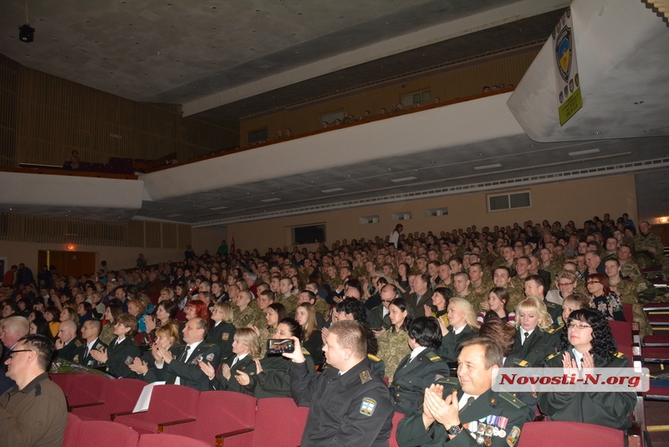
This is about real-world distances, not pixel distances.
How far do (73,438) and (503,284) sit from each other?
11.9ft

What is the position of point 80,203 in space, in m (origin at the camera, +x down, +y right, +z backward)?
(-0.48, -6.15, -12.45)

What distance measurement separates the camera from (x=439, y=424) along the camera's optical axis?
2098mm

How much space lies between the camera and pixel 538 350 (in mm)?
3271

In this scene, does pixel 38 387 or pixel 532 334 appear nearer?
pixel 38 387

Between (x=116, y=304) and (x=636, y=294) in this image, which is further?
(x=116, y=304)

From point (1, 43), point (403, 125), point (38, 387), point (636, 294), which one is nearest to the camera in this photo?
point (38, 387)

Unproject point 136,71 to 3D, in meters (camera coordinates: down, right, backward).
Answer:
(-3.94, -5.13, -13.34)

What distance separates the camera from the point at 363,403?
2.20 meters

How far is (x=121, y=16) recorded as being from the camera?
10656 millimetres

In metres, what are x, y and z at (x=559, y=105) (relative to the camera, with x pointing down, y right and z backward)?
(-1.41, 2.67, -6.11)

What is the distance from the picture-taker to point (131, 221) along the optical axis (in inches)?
620

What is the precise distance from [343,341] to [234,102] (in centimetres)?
1382

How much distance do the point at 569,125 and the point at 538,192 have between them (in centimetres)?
540

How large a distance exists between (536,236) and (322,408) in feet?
28.0

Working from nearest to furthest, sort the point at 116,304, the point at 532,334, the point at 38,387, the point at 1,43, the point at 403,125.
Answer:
the point at 38,387 < the point at 532,334 < the point at 116,304 < the point at 403,125 < the point at 1,43

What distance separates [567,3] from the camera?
10.5 meters

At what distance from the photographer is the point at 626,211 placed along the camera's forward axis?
1159cm

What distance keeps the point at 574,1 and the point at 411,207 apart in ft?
30.5

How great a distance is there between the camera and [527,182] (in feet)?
40.3

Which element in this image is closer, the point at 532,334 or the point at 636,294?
the point at 532,334

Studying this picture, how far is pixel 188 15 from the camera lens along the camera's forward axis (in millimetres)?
10695

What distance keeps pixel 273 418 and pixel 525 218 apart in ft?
36.4
